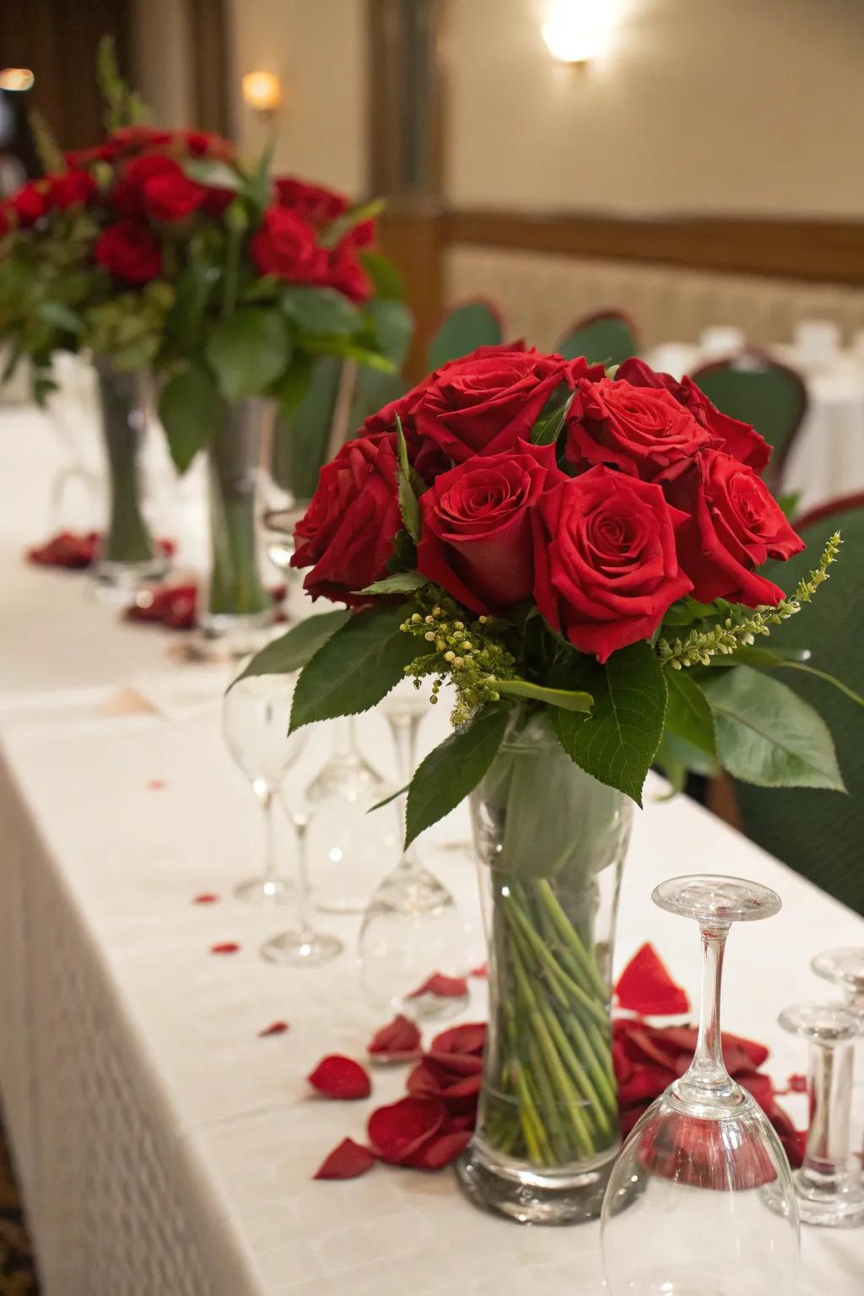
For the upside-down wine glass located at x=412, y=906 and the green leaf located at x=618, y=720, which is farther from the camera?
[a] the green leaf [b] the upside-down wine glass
[b]
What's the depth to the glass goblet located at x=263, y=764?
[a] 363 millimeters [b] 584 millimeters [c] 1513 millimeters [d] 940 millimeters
[c]
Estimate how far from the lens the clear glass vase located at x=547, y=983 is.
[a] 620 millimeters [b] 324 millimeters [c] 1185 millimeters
[c]
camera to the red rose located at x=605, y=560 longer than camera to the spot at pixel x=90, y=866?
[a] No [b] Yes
[a]
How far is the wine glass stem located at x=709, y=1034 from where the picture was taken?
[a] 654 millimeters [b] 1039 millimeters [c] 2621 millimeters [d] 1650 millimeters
[b]
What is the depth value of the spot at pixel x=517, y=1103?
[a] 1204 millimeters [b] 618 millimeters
[a]
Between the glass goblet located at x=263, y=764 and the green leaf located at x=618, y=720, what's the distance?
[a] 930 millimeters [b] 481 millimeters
[b]
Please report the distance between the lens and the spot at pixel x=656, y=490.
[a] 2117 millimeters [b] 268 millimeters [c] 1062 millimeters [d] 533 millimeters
[c]
